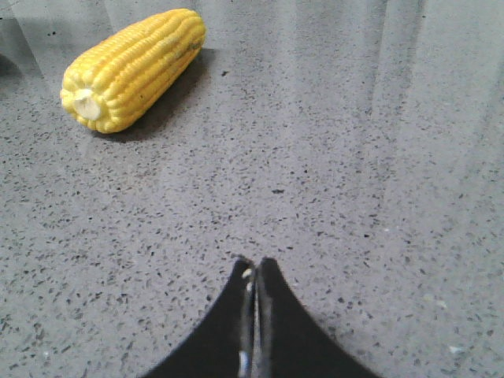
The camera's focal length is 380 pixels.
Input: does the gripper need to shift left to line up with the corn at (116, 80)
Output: yes
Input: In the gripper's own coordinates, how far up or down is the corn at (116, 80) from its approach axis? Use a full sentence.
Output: The gripper's vertical error to the corn at (116, 80), expressed in its own frame, is 4.6 centimetres up.
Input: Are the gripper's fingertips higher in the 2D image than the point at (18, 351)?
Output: Yes.
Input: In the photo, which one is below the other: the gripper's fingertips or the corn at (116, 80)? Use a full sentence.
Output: In the photo, the gripper's fingertips are below the corn at (116, 80).
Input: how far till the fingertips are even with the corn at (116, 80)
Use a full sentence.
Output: To be level with the corn at (116, 80), the gripper must still advance 13.7 centimetres.
